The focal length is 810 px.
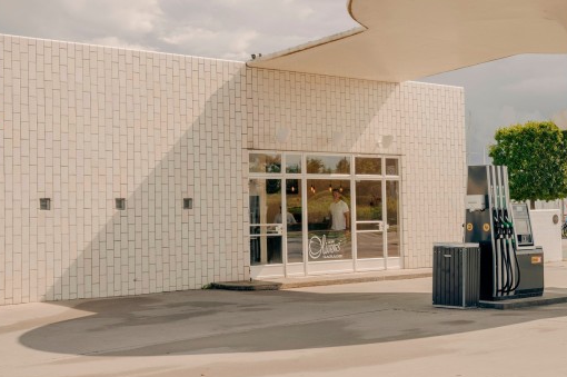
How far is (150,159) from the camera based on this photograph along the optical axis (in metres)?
16.5

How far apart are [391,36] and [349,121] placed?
15.5 ft

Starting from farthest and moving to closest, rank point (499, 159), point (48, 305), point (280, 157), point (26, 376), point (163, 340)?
1. point (499, 159)
2. point (280, 157)
3. point (48, 305)
4. point (163, 340)
5. point (26, 376)

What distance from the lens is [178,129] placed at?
16919 millimetres

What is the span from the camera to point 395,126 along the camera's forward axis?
20.7m

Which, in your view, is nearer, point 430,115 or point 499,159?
point 430,115

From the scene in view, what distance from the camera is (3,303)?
1458cm

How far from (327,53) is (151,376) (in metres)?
10.3

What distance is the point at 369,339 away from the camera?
390 inches

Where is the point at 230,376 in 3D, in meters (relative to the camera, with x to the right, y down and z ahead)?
(-0.50, 1.79, 7.83)

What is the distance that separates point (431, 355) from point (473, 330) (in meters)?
1.97

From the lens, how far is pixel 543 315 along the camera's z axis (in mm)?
11936

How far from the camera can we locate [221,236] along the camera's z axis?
1748 centimetres

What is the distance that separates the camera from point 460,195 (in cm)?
2196

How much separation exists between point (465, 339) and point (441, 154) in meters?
12.4

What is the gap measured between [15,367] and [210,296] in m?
7.18

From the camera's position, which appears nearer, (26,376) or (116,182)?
(26,376)

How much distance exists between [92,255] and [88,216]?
76cm

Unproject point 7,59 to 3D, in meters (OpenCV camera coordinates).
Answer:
(-5.06, -2.36, 14.75)

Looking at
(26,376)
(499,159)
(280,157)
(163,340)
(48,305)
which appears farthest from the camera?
(499,159)

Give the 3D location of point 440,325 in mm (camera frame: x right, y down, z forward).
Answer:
(2106, 1829, 11010)

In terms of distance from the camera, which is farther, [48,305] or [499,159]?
[499,159]

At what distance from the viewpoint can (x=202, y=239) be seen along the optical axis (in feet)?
56.4
